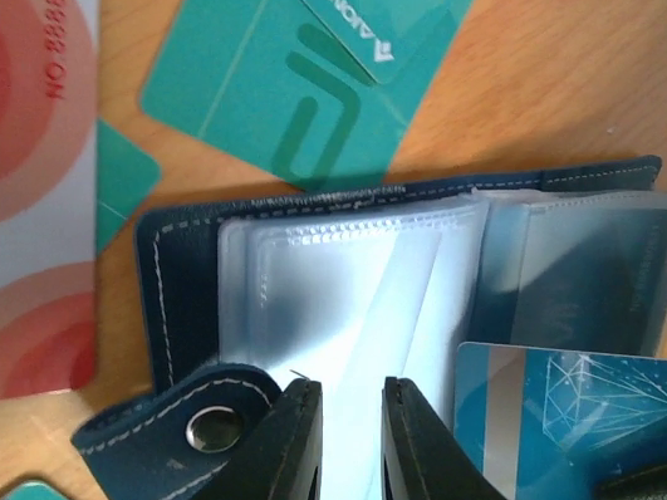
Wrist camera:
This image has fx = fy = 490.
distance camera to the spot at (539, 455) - 12.6 centimetres
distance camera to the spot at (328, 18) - 9.5 centimetres
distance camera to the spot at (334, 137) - 10.6 centimetres
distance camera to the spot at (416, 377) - 12.9 centimetres
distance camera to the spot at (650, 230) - 14.1 centimetres
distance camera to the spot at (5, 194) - 8.3 centimetres
